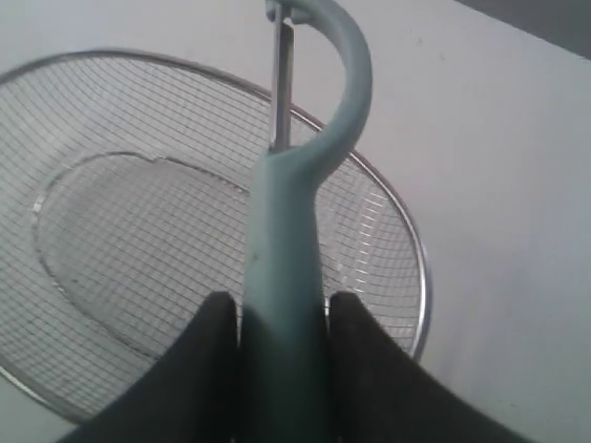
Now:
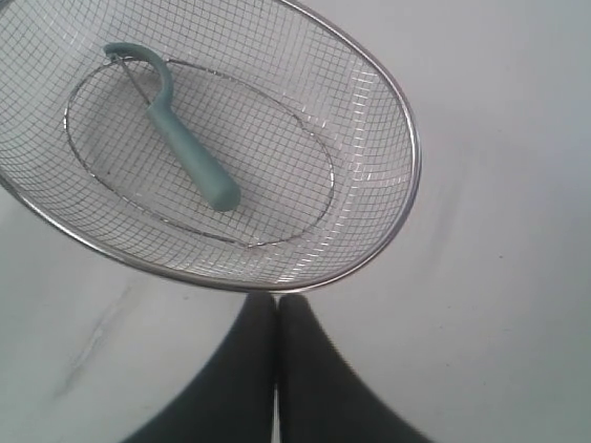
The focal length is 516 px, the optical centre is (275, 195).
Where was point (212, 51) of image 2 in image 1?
[208, 151]
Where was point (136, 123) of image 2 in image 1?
[114, 225]
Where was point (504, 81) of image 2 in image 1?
[521, 208]
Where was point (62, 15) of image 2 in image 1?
[49, 104]
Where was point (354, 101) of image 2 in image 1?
[360, 221]
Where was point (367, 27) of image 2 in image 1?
[376, 138]
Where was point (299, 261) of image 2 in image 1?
hidden
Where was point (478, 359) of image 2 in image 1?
out of view
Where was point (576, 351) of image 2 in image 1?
out of view
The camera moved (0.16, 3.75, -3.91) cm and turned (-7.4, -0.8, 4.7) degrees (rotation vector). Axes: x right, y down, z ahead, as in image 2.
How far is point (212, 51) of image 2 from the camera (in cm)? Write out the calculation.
In image 1: (208, 151)
Lens distortion: small
Corrected for the turn = (208, 151) rotated by (7.4, 0.8, -4.7) degrees = (208, 88)
Shift in y = 88 − 51 = 37 px
Pixels from centre = 88 − 195 = -107 px
Depth = (focal length × move down − pixels from centre × move ahead) / shift = (516 × 3.75 − (-107) × (-3.91)) / 37 = (1935 − 418.37) / 37 = 1516.63 / 37 = 41.0 cm
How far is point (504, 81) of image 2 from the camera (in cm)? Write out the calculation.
In image 1: (521, 208)
Lens distortion: small
Corrected for the turn = (521, 208) rotated by (7.4, 0.8, -4.7) degrees = (529, 120)
Shift in y = 120 − 81 = 39 px
Pixels from centre = 120 − 195 = -75 px
Depth = (focal length × move down − pixels from centre × move ahead) / shift = (516 × 3.75 − (-75) × (-3.91)) / 39 = (1935 − 293.25) / 39 = 1641.75 / 39 = 42.1 cm
